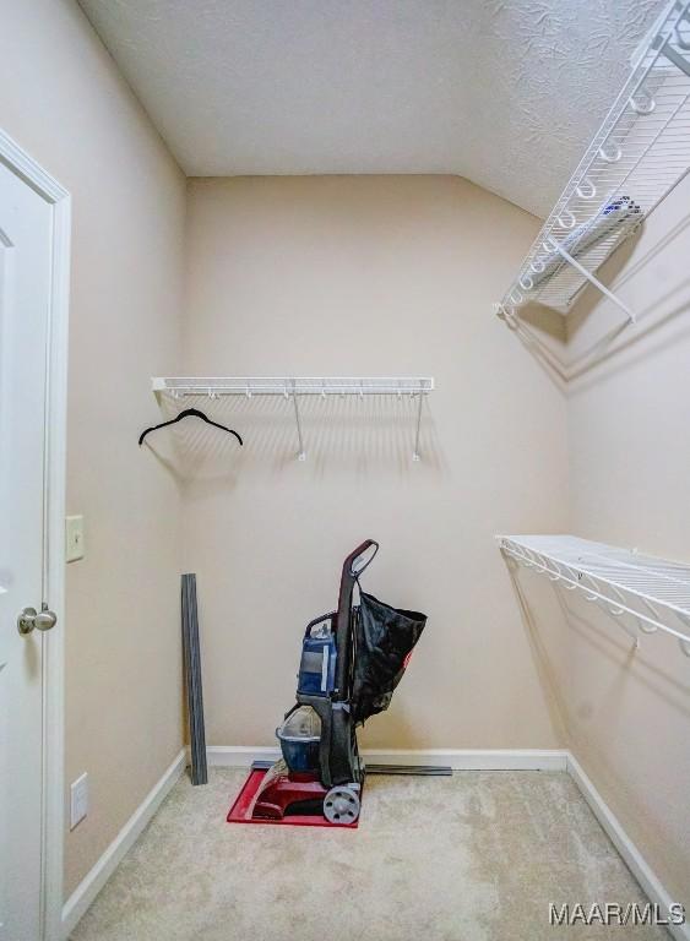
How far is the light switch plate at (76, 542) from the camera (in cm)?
131.3
